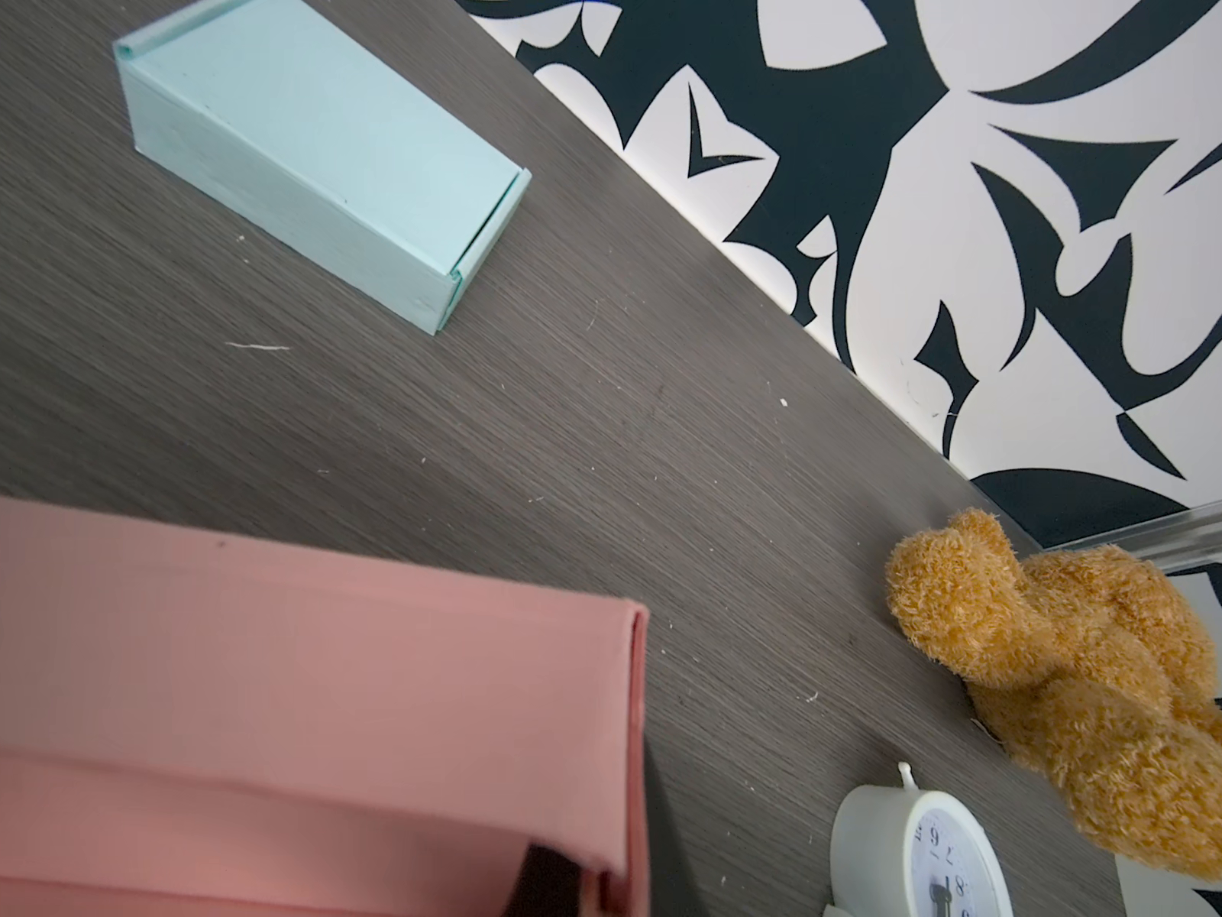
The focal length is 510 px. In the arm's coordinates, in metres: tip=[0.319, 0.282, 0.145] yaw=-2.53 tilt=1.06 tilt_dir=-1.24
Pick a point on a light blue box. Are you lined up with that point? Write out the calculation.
Light blue box: pixel (266, 109)
Where the gripper would land, going straight down: (440, 770)
Error right in the picture: about -0.123 m
Error up in the picture: about 0.239 m
Picture right, in the arm's axes = (cos(yaw), sin(yaw)) = (cos(-2.53), sin(-2.53)) = (-0.819, -0.574)
Picture up, in the arm's axes = (-sin(yaw), cos(yaw)) = (0.574, -0.819)
Move = error right * picture right + error up * picture up = -0.123 * (-0.819, -0.574) + 0.239 * (0.574, -0.819) = (0.238, -0.125) m
New position = tip + move = (0.319, 0.282) + (0.238, -0.125) = (0.557, 0.157) m
Distance to move = sqrt(0.238^2 + (-0.125)^2) = 0.269 m
Lined up (within 0.02 m)? 0.269 >= 0.02, so no
